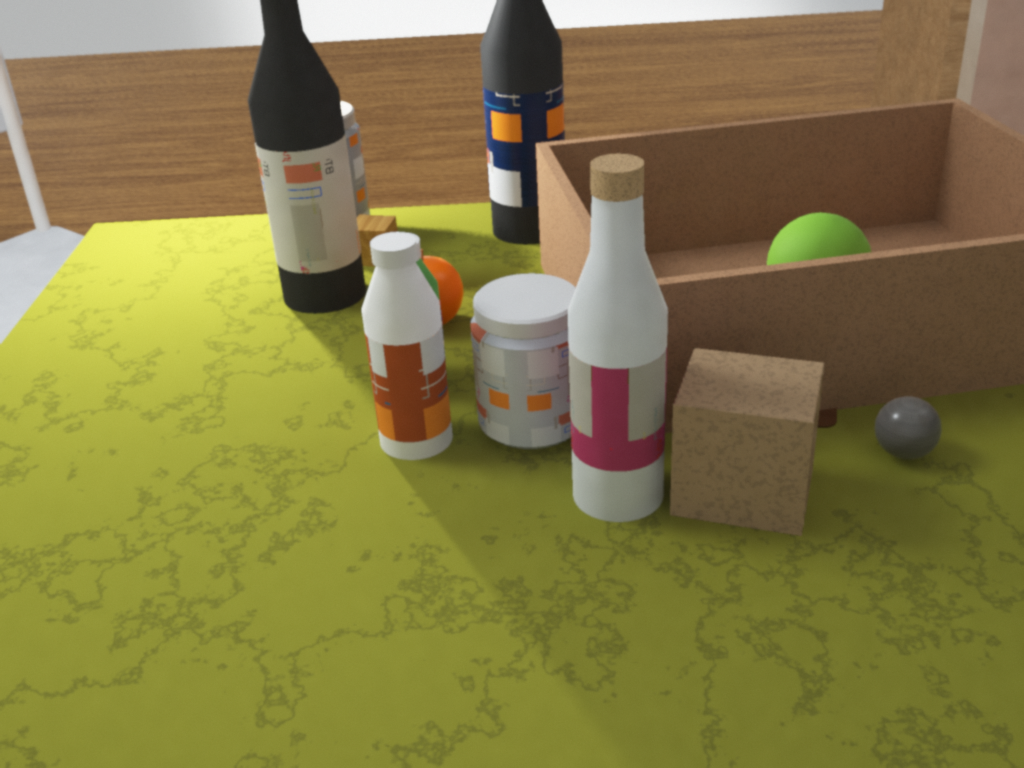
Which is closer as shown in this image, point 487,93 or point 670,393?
point 670,393

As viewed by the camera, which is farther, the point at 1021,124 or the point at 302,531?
the point at 1021,124

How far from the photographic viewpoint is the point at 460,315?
96.5 centimetres

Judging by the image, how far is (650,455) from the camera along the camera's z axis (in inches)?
27.18

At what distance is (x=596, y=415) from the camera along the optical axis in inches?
26.46

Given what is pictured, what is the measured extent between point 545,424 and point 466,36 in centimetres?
482.9

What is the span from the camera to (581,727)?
56.9 cm

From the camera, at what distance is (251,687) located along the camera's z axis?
0.605 metres

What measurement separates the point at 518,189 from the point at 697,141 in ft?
0.576

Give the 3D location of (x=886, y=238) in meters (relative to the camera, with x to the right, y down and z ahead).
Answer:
(0.356, -0.138, 1.047)

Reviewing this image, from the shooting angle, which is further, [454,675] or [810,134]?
[810,134]

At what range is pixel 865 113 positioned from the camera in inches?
39.66

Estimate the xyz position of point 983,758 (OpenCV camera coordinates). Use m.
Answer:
(0.231, 0.184, 0.539)

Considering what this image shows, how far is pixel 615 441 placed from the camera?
67.7 centimetres

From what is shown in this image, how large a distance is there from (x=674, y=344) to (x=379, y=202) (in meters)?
2.877

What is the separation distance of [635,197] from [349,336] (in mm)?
395

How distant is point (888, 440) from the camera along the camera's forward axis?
0.735m
